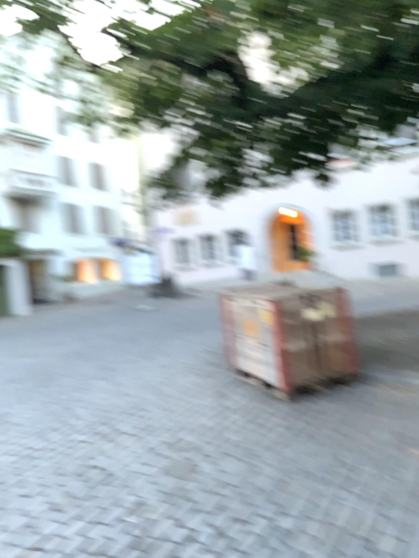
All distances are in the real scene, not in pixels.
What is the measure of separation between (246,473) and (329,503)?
24.4 inches

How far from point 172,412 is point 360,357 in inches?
72.0

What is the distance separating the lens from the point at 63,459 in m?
3.50

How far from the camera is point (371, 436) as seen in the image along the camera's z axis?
340 centimetres

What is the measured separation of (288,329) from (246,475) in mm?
1950

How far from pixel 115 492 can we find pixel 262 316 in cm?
222

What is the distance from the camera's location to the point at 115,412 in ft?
14.4

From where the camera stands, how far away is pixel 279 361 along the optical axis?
14.7 ft

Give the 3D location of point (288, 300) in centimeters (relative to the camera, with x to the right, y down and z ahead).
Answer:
(78, 27, 461)

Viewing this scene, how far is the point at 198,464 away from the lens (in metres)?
3.18

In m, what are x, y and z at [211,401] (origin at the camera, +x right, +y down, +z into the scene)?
(0.03, 1.23, 4.51)

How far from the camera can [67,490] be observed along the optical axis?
302 centimetres

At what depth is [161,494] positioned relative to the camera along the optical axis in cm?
283

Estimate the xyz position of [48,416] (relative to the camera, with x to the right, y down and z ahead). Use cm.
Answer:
(-150, 134, 439)

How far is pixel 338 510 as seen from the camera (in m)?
2.44

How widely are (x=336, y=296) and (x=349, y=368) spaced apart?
26.7 inches

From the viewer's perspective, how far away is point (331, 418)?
12.5ft
